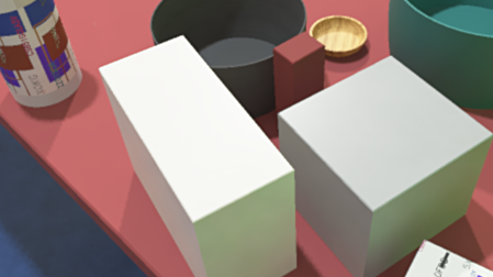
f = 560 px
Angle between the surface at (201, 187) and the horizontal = 0°
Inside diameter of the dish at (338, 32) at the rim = 54 mm
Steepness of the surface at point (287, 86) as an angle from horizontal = 90°
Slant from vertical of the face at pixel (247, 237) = 0°
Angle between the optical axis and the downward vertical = 42°
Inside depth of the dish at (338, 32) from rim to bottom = 11 mm
